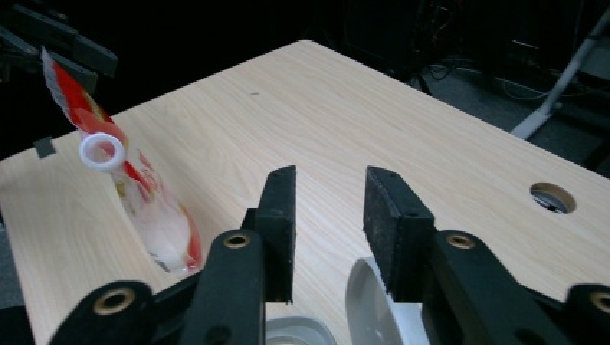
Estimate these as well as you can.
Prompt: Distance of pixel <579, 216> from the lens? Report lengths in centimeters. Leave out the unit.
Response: 36.2

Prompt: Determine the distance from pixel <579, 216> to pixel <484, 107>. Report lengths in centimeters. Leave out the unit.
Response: 133.3

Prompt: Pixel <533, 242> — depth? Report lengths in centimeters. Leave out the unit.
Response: 34.0

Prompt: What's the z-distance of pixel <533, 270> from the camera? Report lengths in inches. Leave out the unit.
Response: 12.5

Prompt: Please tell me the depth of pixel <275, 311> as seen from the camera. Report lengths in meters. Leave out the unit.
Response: 0.293

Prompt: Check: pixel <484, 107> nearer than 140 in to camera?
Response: Yes.

